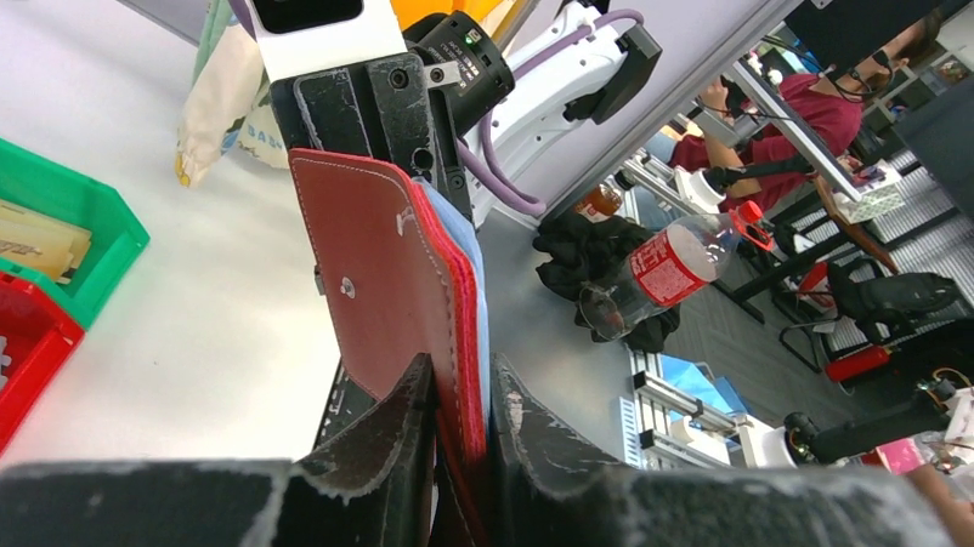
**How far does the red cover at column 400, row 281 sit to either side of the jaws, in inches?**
0.6 to the left

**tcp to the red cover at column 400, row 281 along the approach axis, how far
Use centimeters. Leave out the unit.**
1.0

